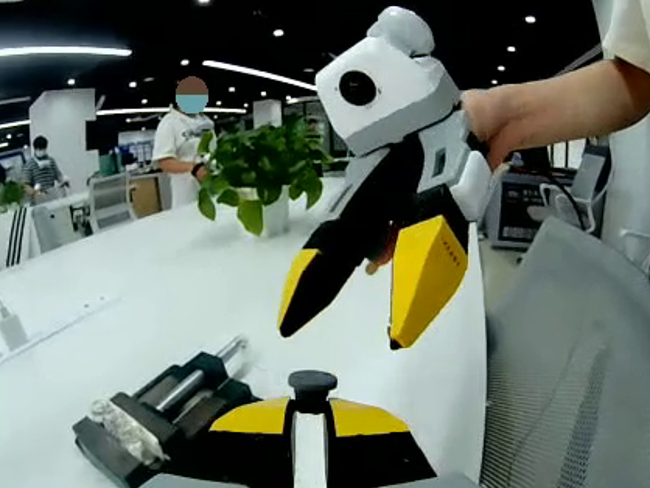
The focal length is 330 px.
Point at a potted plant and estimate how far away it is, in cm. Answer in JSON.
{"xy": [268, 165], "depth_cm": 72.6}
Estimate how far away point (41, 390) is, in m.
0.280
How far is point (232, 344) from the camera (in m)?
0.319
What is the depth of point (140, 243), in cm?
87.6
